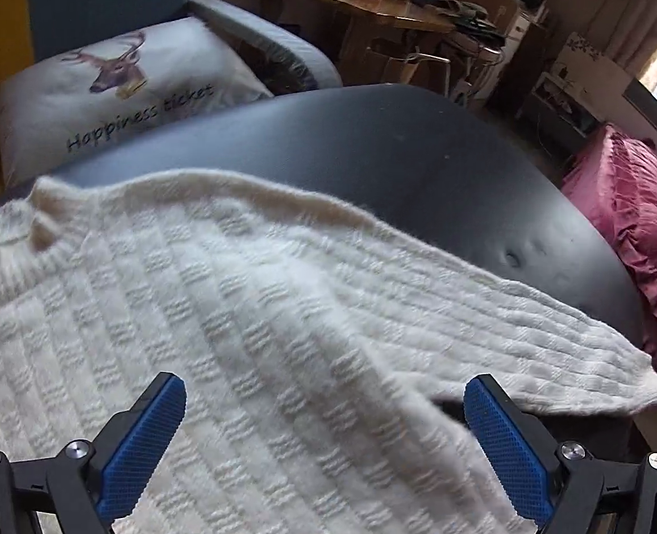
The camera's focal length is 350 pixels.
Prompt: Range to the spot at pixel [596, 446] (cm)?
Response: The spot at pixel [596, 446] sits about 20.9 cm away.

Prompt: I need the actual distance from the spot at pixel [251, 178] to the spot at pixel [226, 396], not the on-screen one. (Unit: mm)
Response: Somewhere around 156 mm.

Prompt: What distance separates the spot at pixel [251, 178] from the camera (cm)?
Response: Depth: 24.7 cm.

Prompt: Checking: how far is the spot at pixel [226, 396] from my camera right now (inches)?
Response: Roughly 6.3 in from the viewpoint.

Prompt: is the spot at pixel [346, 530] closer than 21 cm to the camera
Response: yes

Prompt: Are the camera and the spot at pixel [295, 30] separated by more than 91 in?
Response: no

